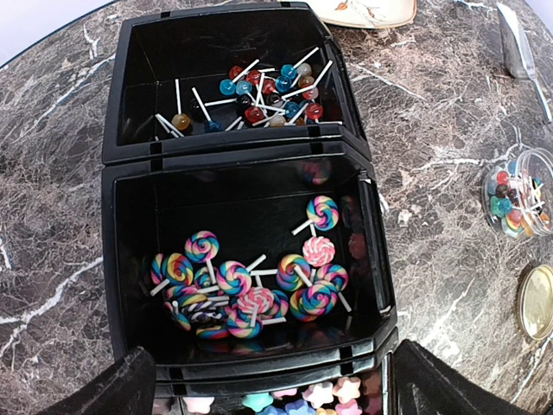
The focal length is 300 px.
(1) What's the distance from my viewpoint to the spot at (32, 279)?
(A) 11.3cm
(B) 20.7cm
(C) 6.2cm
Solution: (B) 20.7cm
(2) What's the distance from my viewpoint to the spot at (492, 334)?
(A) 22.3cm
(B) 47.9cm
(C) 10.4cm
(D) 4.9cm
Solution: (A) 22.3cm
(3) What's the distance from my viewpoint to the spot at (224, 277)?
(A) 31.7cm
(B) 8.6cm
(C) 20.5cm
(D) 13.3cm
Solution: (C) 20.5cm
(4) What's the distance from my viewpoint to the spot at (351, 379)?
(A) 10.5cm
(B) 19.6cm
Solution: (B) 19.6cm
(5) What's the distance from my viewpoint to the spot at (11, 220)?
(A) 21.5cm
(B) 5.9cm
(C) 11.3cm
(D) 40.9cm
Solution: (A) 21.5cm
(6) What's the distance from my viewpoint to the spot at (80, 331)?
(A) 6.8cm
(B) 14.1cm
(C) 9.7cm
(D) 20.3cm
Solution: (D) 20.3cm
